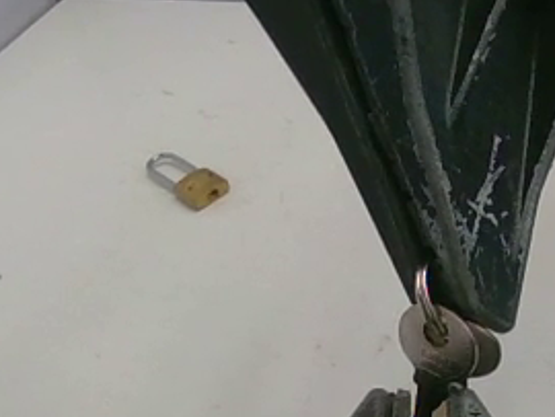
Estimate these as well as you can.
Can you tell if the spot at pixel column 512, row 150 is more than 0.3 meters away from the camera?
No.
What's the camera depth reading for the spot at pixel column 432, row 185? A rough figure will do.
~0.13 meters.
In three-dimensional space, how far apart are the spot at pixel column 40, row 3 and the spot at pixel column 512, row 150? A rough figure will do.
~0.85 meters.
